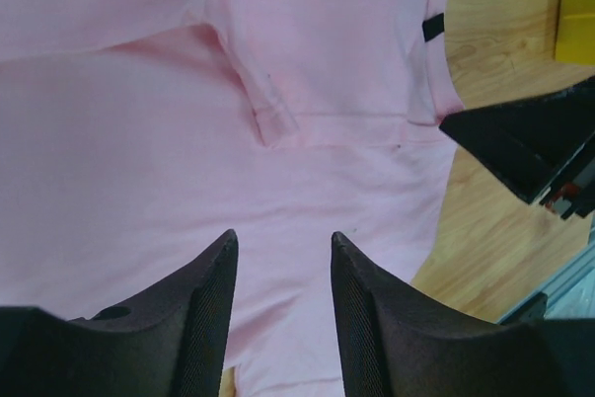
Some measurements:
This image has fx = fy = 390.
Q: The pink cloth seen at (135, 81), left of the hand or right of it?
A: left
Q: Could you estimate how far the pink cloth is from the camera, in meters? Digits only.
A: 0.203
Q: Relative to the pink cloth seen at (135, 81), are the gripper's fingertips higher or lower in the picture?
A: lower
